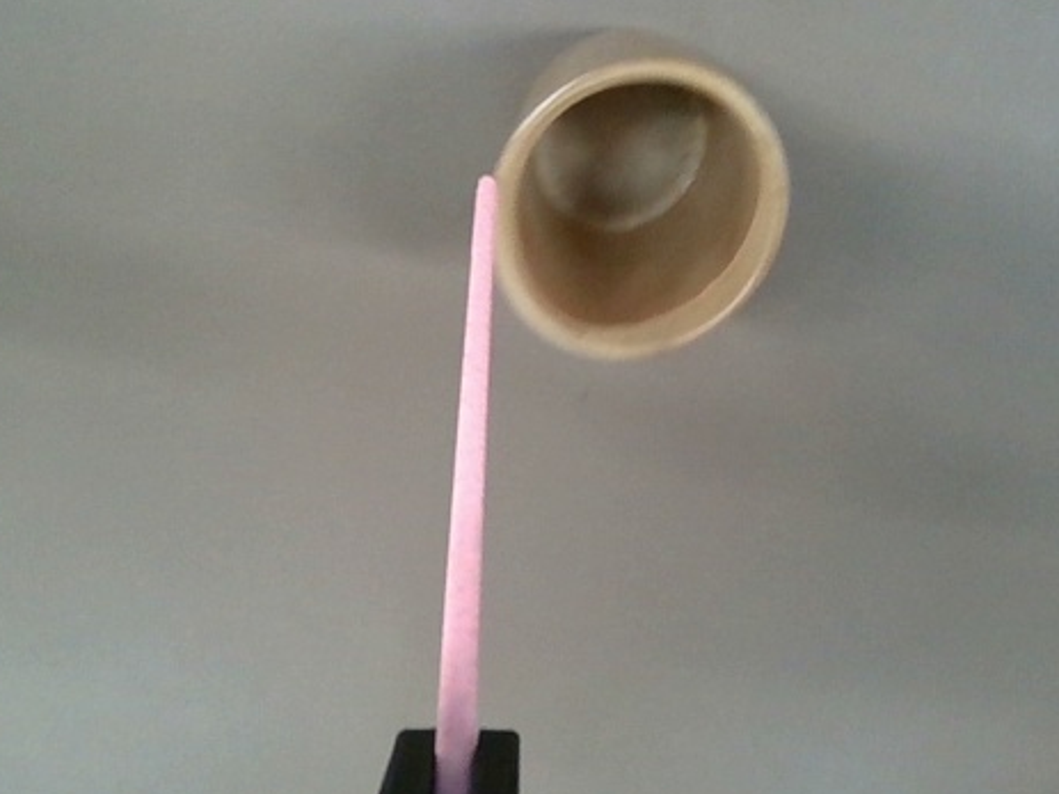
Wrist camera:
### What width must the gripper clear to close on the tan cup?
9 cm

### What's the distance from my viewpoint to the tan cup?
35 cm

